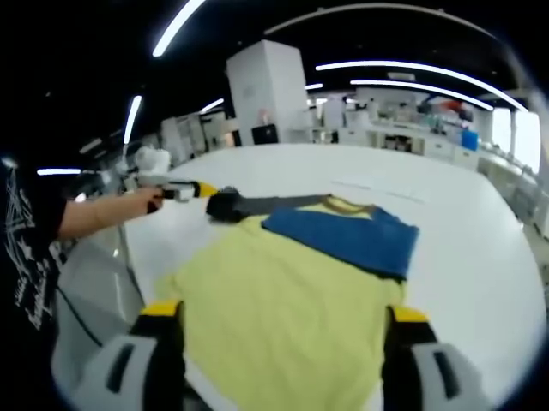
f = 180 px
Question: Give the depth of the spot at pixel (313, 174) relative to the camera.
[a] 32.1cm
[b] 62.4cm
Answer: b

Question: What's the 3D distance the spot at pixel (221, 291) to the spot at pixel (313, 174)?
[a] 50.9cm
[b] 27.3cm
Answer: a

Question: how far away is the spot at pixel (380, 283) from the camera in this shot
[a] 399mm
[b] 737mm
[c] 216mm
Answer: c

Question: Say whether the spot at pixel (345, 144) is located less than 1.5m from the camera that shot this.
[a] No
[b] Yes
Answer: a

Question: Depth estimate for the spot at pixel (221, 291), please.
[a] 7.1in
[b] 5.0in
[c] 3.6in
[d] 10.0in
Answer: d

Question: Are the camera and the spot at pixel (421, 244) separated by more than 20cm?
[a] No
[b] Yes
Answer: b

